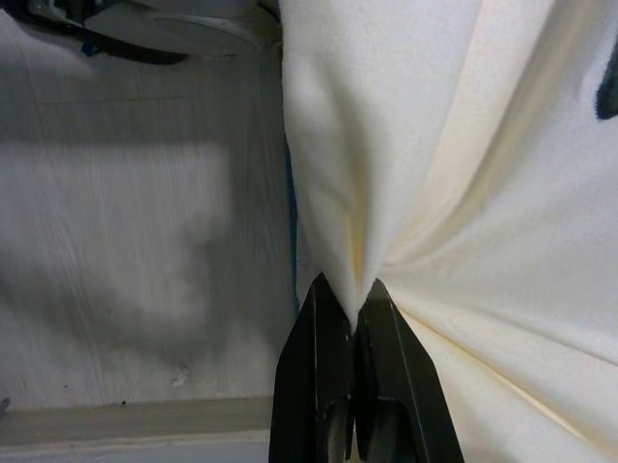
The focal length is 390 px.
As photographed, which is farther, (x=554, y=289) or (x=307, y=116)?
(x=554, y=289)

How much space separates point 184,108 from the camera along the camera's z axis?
50.7cm

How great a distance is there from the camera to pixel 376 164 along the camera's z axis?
70 mm

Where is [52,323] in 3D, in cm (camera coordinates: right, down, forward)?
(-39.2, 14.0, 59.7)

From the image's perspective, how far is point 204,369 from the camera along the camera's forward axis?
25.22 inches

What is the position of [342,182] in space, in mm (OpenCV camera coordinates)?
(6, -9, 73)

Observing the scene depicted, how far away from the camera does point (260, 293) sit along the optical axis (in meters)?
0.603

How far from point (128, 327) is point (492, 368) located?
1.979 ft

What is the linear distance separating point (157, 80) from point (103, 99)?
0.075 m

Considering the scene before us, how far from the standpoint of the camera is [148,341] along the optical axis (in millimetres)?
616

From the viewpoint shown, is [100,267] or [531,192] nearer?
[531,192]

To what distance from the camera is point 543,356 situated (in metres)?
0.118

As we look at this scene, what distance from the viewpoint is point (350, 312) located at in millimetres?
79

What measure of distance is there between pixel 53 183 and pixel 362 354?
1.920ft

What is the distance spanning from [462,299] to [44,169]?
0.580 meters

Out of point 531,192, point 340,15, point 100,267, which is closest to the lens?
point 340,15

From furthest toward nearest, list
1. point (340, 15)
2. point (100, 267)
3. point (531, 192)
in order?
point (100, 267) → point (531, 192) → point (340, 15)

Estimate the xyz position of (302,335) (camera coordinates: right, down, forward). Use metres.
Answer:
(-0.001, 0.020, 0.074)

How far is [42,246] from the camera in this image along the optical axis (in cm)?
55.7

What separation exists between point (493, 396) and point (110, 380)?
0.677m

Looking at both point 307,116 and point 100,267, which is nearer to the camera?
point 307,116

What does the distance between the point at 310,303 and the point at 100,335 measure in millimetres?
638

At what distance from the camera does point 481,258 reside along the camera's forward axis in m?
0.111
